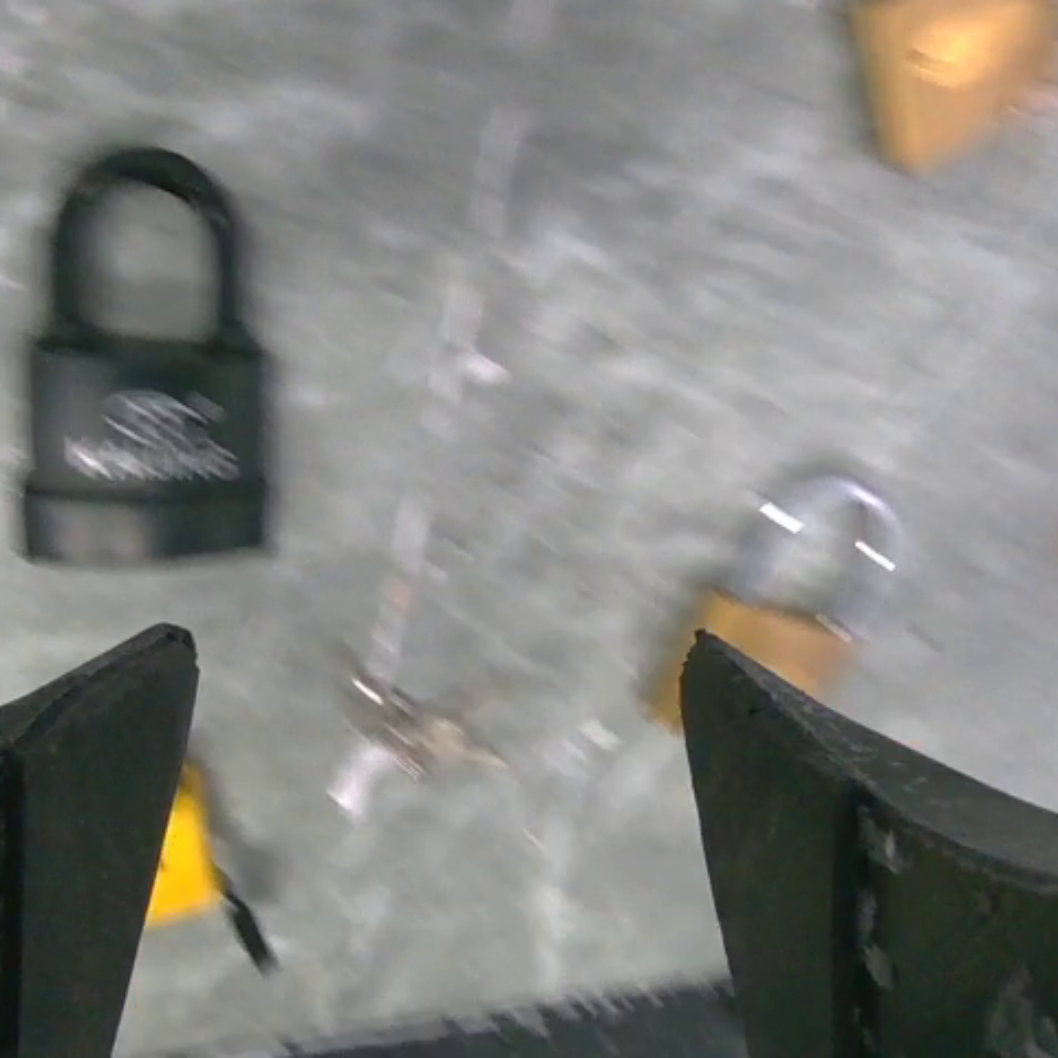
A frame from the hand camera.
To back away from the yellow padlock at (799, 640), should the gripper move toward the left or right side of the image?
Left.
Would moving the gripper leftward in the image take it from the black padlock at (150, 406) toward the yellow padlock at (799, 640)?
No.
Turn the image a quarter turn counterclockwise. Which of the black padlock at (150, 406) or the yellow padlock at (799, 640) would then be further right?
The yellow padlock.
